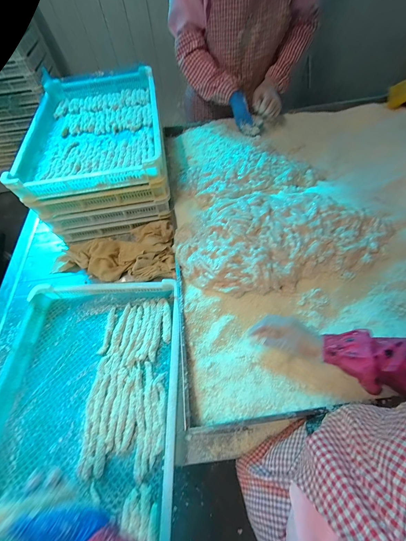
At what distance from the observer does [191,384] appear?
44.6cm

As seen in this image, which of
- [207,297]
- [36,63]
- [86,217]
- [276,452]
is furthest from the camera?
[36,63]

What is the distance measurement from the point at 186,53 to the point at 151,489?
1.25 m

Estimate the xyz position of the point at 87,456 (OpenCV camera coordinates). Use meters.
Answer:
(-0.221, 0.357, 0.417)

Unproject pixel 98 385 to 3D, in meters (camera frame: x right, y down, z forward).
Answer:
(-0.232, 0.255, 0.486)

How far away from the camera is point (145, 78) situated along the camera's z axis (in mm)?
865

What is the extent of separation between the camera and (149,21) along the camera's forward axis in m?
1.46

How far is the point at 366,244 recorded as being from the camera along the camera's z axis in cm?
53.5

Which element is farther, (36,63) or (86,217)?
(36,63)

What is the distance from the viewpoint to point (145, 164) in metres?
0.55

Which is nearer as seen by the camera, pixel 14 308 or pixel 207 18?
pixel 14 308

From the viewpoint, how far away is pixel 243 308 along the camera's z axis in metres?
0.52

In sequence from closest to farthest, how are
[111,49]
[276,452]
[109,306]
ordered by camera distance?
1. [276,452]
2. [109,306]
3. [111,49]

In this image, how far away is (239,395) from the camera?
0.42 m

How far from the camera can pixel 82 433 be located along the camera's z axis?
445 mm

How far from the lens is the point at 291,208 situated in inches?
22.26

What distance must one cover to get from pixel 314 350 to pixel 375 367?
84 mm

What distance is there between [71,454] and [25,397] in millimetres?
169

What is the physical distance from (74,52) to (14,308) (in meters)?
1.94

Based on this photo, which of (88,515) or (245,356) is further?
(245,356)

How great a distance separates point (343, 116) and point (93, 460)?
1.40m

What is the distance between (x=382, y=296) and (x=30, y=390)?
32.73 inches

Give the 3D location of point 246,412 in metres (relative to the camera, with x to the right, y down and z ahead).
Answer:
(0.080, 0.261, 0.406)
